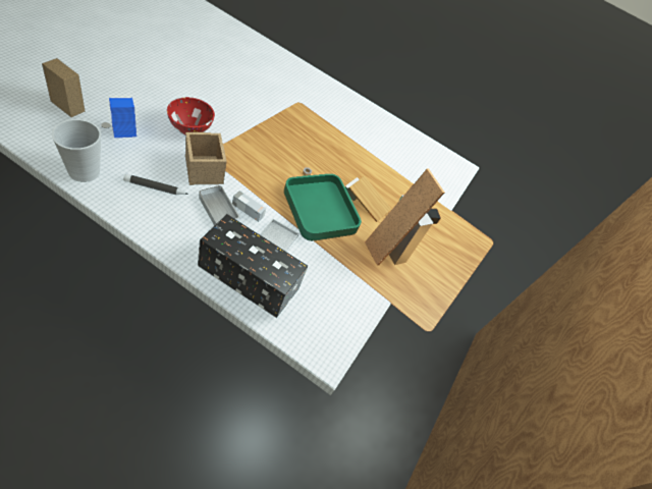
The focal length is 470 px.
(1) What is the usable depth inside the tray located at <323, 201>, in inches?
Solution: about 0.9 inches
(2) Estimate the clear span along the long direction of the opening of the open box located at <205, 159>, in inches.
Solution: about 2.9 inches
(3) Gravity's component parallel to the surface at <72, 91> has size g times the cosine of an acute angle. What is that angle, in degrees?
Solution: about 0 deg
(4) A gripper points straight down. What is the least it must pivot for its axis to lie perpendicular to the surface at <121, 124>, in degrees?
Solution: about 90 deg
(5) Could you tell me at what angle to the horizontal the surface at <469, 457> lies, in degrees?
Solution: about 90 deg
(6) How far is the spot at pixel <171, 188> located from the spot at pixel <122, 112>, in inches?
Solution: about 7.7 inches
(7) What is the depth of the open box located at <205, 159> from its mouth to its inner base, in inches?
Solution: about 2.5 inches
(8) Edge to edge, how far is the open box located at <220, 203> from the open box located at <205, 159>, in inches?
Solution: about 0.7 inches
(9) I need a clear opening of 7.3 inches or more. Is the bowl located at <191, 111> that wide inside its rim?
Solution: nope
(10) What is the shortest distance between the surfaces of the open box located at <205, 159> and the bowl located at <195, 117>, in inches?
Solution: about 1.3 inches
